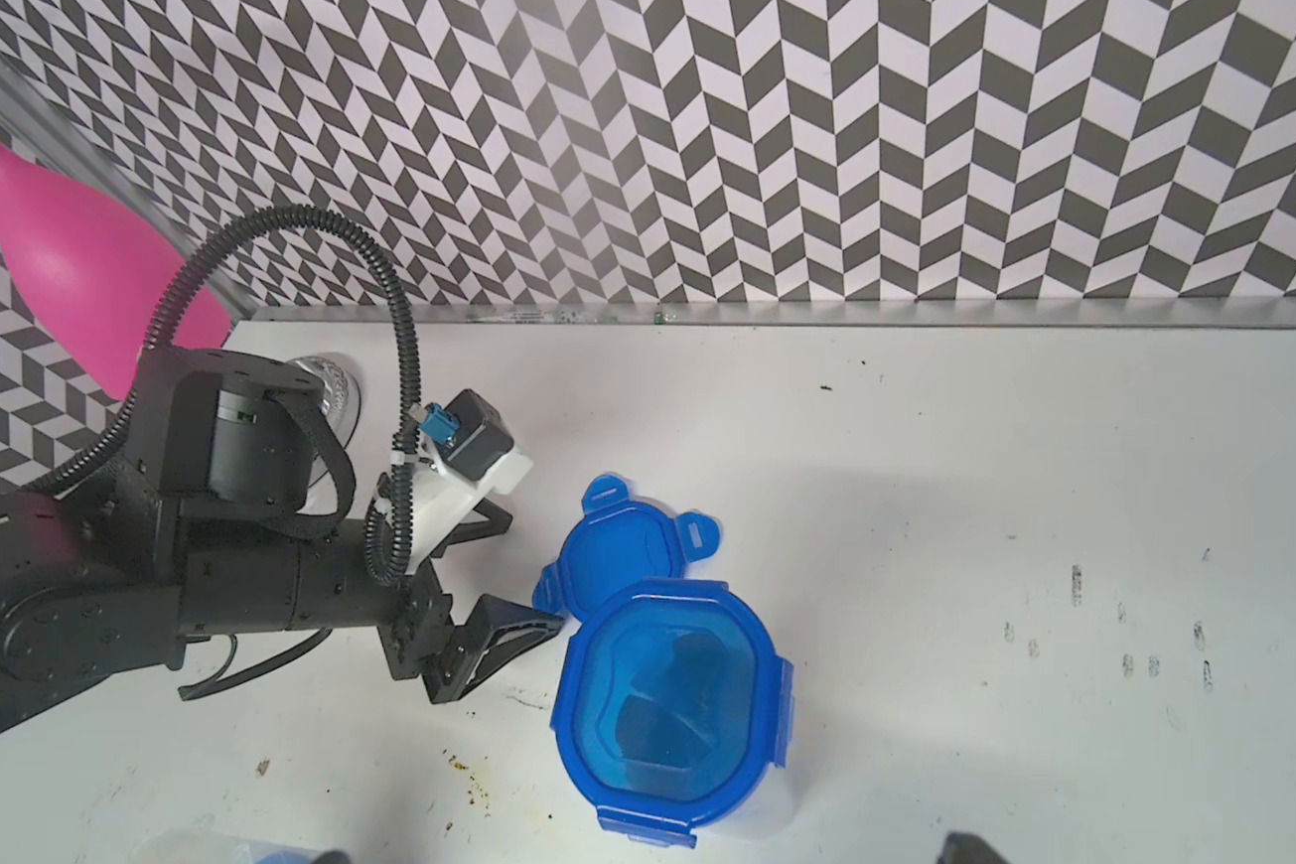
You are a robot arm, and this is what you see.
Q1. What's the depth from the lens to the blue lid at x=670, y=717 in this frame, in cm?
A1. Around 24.0 cm.

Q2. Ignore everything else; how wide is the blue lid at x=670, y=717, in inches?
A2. Maybe 3.3 in.

